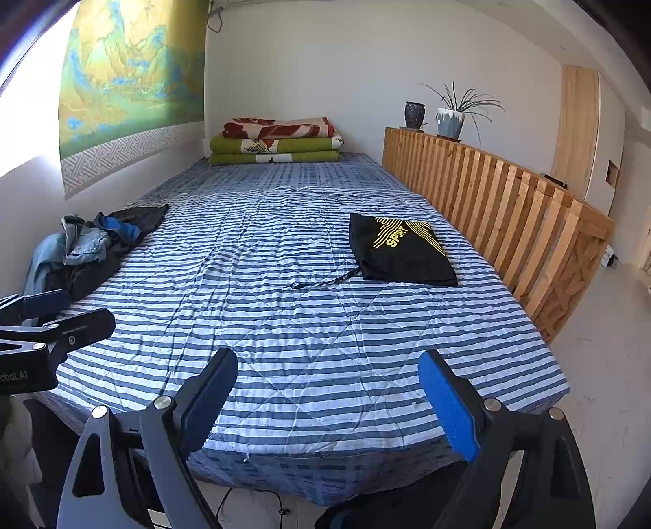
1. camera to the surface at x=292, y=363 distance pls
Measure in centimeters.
around 34.5 centimeters
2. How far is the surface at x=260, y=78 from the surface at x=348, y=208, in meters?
around 1.590 meters
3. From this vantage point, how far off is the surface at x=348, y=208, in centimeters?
around 79.5 centimeters
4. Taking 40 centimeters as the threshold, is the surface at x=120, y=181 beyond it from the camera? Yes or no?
yes
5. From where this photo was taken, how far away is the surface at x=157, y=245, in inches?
around 23.7 inches
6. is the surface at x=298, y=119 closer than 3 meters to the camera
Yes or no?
yes
